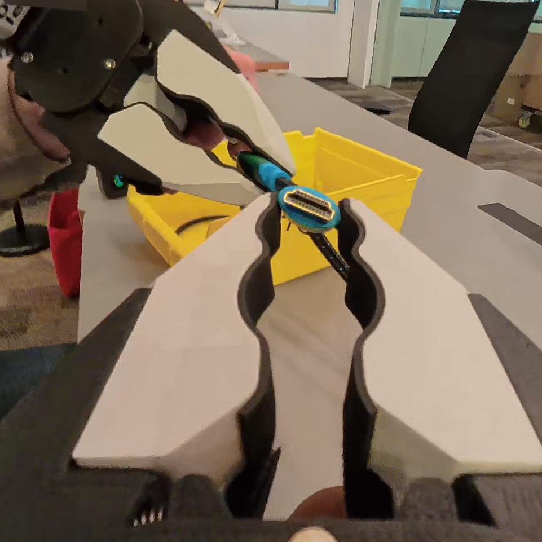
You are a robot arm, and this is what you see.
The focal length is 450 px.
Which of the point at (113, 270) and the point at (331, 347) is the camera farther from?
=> The point at (113, 270), by depth.
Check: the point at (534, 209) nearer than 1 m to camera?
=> Yes
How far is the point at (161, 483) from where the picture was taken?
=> It's roughly 0.066 m from the lens.
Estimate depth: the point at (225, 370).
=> Close to 0.079 m.
